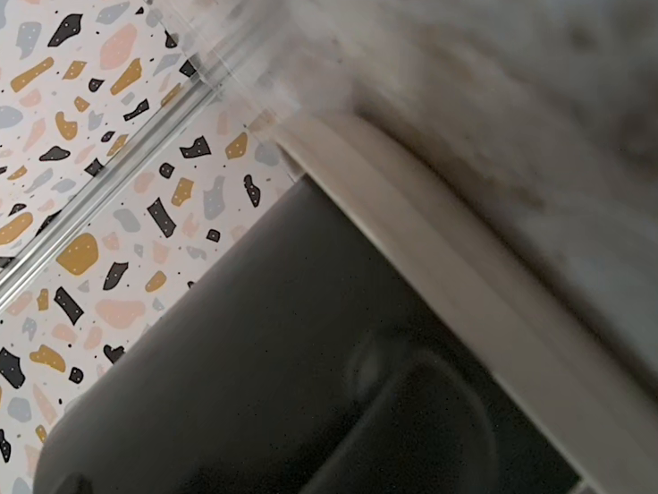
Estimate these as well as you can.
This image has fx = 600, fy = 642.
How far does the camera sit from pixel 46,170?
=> Approximately 706 mm
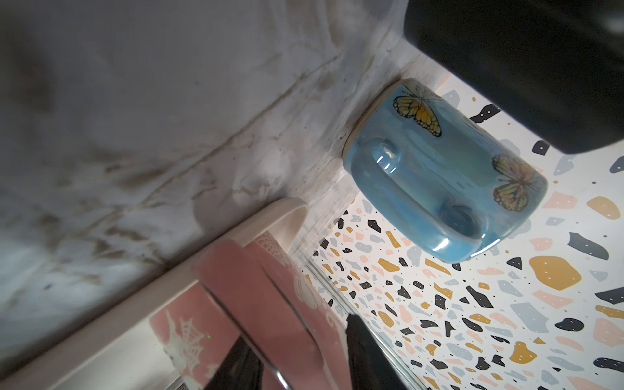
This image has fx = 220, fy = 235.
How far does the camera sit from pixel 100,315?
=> Approximately 93 mm
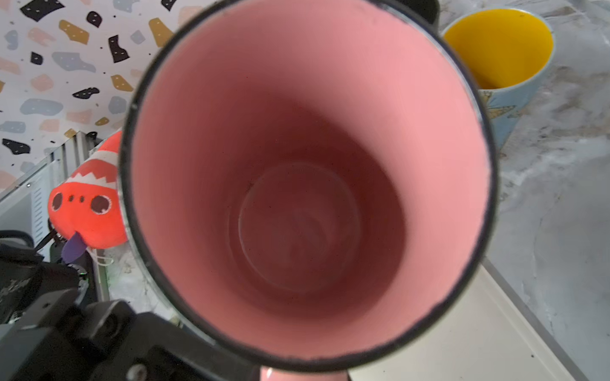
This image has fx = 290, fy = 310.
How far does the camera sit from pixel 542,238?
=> Approximately 278 mm
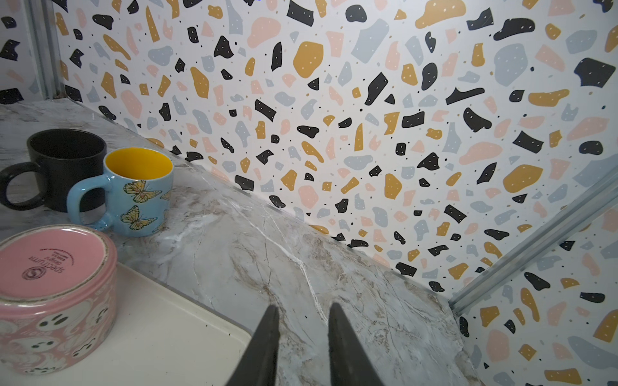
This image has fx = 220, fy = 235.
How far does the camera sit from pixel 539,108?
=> Approximately 402 mm
